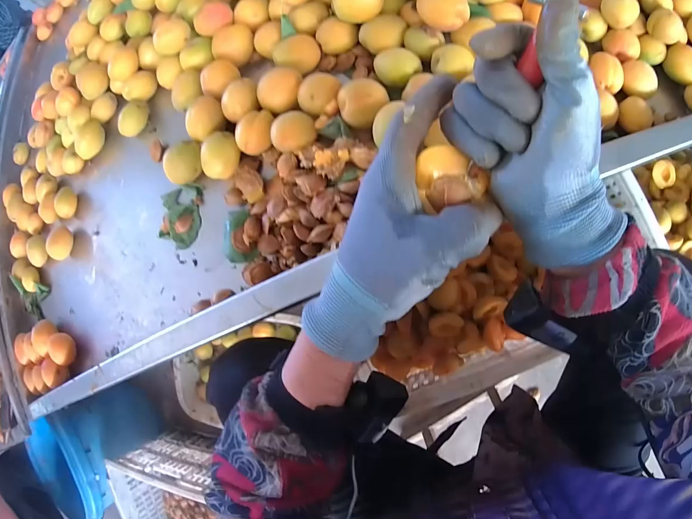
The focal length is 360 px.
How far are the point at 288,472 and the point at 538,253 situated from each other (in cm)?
21.1

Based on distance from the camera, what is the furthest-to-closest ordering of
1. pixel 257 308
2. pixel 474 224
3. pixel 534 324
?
pixel 257 308
pixel 534 324
pixel 474 224

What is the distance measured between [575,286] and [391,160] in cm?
12.2

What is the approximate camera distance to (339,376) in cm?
22.0

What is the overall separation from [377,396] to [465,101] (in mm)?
210

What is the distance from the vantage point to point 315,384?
8.45 inches

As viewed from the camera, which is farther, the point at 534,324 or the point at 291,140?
the point at 291,140

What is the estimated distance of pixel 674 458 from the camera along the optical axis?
5.21 inches

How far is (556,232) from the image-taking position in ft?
0.544

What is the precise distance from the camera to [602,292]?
6.14 inches

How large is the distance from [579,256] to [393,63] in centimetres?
23.9

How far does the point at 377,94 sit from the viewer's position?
29.4 centimetres

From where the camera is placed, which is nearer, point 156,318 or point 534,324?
point 534,324

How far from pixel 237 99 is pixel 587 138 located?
0.311 m

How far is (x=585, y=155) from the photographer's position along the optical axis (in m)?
0.140

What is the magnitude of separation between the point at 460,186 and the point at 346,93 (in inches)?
6.47

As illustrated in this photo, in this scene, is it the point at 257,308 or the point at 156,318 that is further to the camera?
the point at 156,318

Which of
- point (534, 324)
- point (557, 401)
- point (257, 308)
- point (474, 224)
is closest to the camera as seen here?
point (474, 224)

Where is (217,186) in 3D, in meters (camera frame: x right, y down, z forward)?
(-0.140, -0.077, 0.370)

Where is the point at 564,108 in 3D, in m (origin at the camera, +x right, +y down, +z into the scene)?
(0.100, -0.074, 0.138)

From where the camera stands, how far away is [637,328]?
161mm

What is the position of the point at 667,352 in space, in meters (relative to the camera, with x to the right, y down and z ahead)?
(0.200, 0.059, 0.156)

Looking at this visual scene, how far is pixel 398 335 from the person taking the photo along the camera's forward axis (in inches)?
21.05
